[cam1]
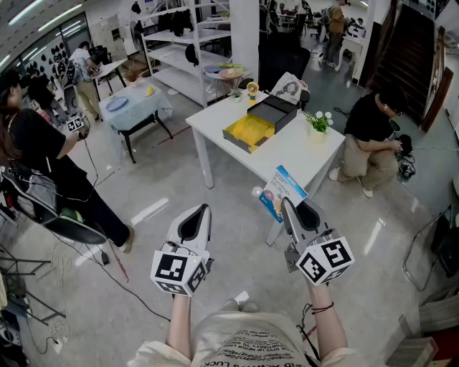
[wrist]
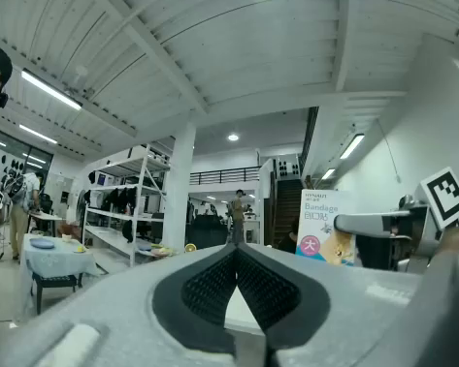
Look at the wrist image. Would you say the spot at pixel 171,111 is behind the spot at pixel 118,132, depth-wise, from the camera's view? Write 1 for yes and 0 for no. 0
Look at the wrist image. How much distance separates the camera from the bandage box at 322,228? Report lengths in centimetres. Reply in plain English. About 19 cm from the camera.
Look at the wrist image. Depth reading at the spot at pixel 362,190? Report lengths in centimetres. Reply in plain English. Its depth is about 307 cm.
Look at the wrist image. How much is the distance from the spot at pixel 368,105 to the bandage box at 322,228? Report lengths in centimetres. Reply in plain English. Just about 322 cm.
